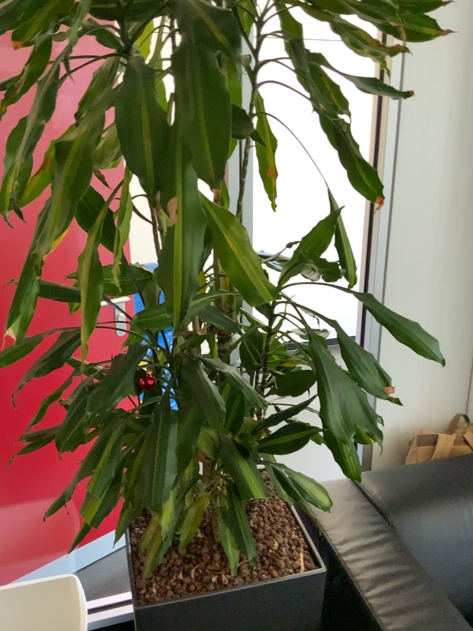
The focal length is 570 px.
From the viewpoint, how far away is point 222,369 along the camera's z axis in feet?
3.37

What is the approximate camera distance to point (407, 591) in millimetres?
1236

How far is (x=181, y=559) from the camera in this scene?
1.16 m

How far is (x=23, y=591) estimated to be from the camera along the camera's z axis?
1.72 metres

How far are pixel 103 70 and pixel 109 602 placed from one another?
169 centimetres

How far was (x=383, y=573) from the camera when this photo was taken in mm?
1278

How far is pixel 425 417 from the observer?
198 centimetres

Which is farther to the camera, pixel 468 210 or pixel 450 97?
pixel 468 210

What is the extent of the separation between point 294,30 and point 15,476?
1.67 metres

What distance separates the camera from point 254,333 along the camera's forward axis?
1.17 metres

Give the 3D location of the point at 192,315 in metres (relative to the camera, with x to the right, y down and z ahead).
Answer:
(-0.07, 0.00, 0.93)

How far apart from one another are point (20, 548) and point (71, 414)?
1329 mm

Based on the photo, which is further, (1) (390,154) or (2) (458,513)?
(1) (390,154)

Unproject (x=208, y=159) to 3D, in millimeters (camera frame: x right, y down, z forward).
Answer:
(-31, -173, 632)

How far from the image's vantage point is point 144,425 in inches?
41.3

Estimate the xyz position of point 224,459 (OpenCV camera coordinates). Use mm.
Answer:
(-22, 267, 1052)

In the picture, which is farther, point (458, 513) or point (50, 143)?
point (458, 513)

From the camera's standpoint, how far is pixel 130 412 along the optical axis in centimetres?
106

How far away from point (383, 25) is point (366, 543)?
110cm

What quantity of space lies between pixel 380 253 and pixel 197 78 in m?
1.24

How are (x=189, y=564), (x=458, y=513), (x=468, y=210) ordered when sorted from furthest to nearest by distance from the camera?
(x=468, y=210) > (x=458, y=513) > (x=189, y=564)

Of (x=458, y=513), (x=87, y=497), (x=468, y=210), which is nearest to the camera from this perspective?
(x=87, y=497)

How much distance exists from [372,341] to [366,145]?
2.05ft
